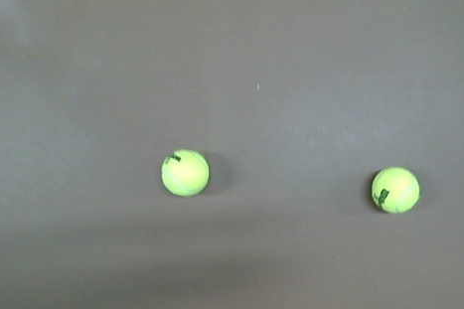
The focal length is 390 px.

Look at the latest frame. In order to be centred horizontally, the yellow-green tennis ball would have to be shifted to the left.
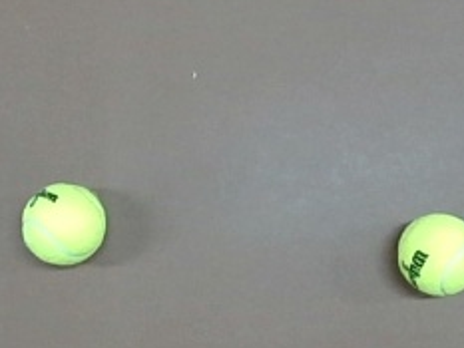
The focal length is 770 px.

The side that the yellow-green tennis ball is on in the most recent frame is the left.
